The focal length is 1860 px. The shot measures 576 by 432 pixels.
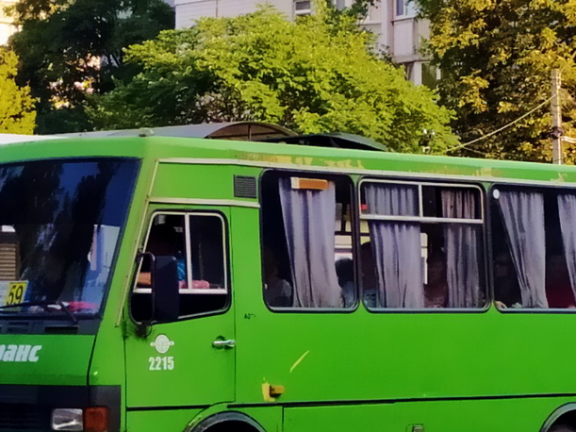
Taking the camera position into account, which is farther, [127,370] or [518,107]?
[518,107]

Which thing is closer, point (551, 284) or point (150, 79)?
point (551, 284)

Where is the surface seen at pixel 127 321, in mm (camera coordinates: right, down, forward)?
(-1067, 700, 12388)

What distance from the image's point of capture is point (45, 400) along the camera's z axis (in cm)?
1232

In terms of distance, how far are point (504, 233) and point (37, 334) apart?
179 inches

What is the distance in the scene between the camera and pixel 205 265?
42.4 ft

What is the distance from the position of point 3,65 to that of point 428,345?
58017 millimetres

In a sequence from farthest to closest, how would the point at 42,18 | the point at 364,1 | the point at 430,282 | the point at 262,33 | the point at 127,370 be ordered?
the point at 42,18
the point at 364,1
the point at 262,33
the point at 430,282
the point at 127,370

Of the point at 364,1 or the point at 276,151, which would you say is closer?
the point at 276,151

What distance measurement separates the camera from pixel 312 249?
13729 mm

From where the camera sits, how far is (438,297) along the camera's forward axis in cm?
1474

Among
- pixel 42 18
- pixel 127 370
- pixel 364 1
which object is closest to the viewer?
pixel 127 370

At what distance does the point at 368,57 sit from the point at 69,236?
35.2 meters

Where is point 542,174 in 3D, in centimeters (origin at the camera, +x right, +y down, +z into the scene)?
(216, -36, 1586)

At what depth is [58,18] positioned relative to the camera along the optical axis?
7331cm

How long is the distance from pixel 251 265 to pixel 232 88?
30376 mm

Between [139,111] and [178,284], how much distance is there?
34.7 m

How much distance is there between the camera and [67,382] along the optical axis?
12.2m

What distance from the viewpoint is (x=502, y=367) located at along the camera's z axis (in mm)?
15149

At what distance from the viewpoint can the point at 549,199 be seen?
52.2ft

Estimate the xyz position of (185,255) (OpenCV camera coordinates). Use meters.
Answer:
(-0.71, 0.27, 12.85)

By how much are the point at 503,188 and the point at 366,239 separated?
1.80 metres

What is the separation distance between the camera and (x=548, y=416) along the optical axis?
15.5 metres
